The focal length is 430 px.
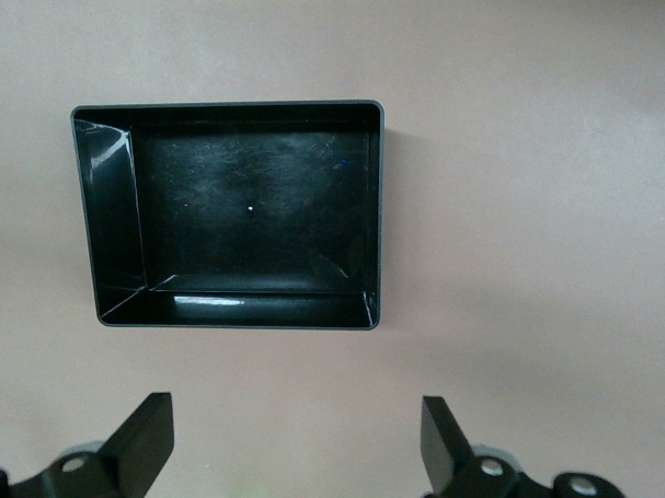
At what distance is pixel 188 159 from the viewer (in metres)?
0.54

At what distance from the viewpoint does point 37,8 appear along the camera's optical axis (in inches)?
20.04

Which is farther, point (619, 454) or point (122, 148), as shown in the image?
point (619, 454)

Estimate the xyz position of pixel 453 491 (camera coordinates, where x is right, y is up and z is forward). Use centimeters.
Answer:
(2.7, -5.5, 9.5)

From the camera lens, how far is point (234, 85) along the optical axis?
20.38 inches

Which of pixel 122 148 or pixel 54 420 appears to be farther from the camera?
pixel 54 420

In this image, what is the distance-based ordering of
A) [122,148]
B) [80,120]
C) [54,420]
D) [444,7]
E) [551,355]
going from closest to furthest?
1. [80,120]
2. [444,7]
3. [122,148]
4. [551,355]
5. [54,420]

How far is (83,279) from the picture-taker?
22.68 inches

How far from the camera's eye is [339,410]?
1.961 feet

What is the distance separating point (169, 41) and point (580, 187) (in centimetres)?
53.4

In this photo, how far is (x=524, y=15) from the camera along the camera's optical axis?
1.603ft

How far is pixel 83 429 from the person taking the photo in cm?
62.1

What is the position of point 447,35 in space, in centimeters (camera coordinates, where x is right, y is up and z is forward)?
(13.5, 25.0, 49.6)

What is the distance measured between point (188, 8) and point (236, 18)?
0.06 meters

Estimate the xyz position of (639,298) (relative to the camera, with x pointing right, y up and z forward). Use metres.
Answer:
(0.398, -0.064, 0.548)

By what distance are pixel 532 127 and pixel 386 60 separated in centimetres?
19.5

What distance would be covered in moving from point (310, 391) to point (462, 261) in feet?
0.90

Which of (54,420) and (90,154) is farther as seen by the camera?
(54,420)

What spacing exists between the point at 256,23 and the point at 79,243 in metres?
0.37

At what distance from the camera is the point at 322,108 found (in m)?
0.44

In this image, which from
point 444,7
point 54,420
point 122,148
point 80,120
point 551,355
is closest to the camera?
point 80,120

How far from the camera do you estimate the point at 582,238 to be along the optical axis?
0.54 metres

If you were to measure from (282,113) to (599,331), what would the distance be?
494 mm
